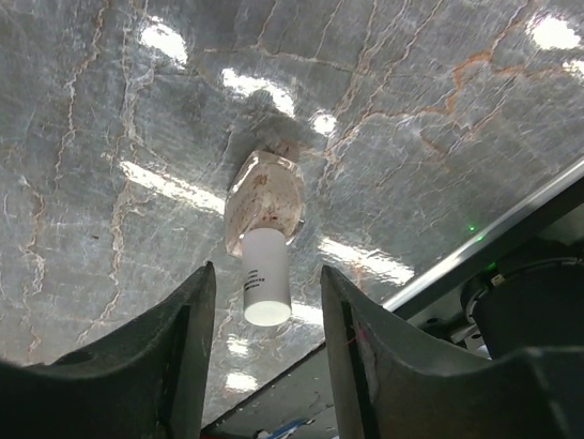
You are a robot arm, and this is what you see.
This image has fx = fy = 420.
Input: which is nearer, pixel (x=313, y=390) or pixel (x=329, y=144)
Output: Pixel (x=329, y=144).
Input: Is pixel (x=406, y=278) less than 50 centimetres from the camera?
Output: Yes.
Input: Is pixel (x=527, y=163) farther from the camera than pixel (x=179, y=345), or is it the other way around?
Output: Pixel (x=527, y=163).
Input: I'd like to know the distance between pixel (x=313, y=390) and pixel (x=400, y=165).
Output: Around 23 centimetres.
